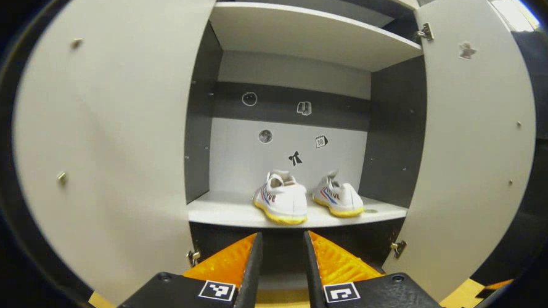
[INFO] point [148, 143] range from camera: 18.0 centimetres
[INFO] point [167, 115] range from camera: 21.8 centimetres
[INFO] point [298, 66] range from camera: 52.1 centimetres
[INFO] point [206, 143] range from camera: 49.5 centimetres
[INFO] point [209, 16] range from camera: 29.1 centimetres
[INFO] point [357, 182] range from camera: 60.9 centimetres
